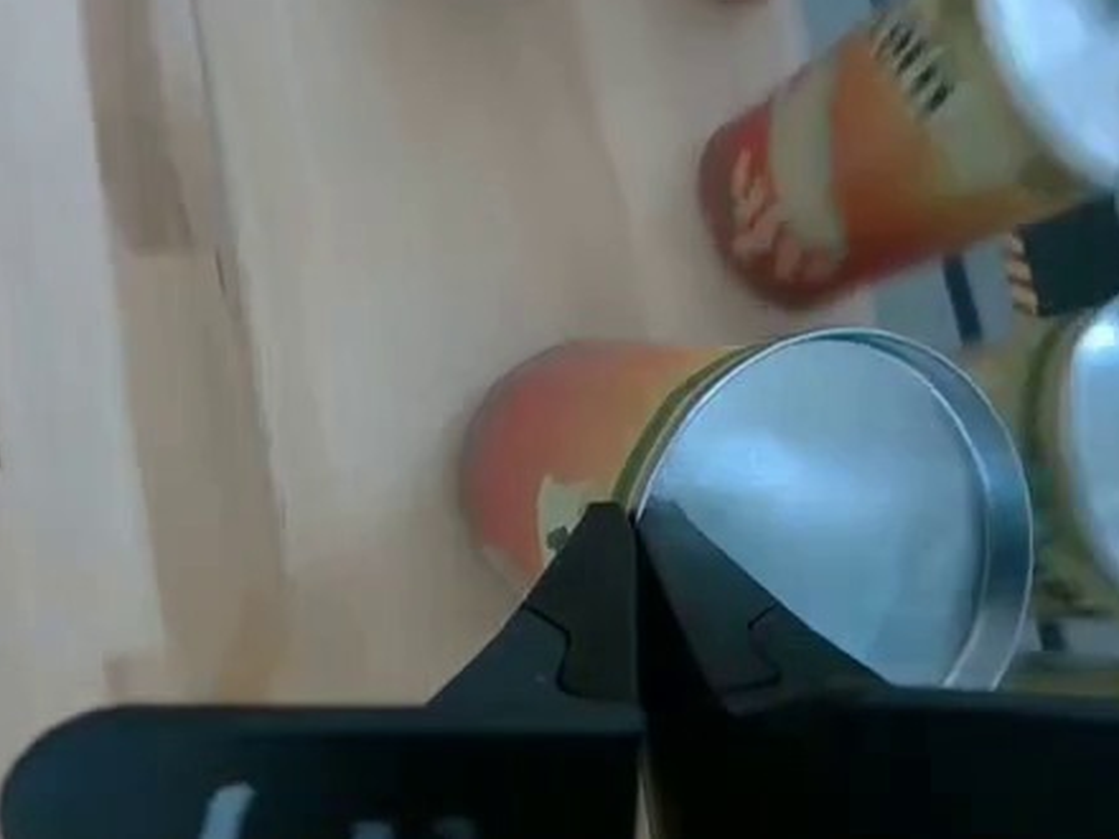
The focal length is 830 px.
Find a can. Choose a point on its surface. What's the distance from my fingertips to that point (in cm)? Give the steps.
Where the fingertips would meet: at (611, 538), depth ~ 10.9 cm
Can: at (820, 438), depth ~ 12.4 cm
Forward = object depth - fingertip depth = 12.4 - 10.9 = 1.5 cm
Right of the fingertips ~ 3.3 cm
Down from the fingertips ~ -1.2 cm
Distance = sqrt(forward**2 + right**2 + down**2) = sqrt(1.5**2 + 3.3**2 + (-1.2)**2) = 3.8 cm
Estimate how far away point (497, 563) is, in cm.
19.1
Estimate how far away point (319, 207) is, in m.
0.205
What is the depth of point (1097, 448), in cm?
15.7
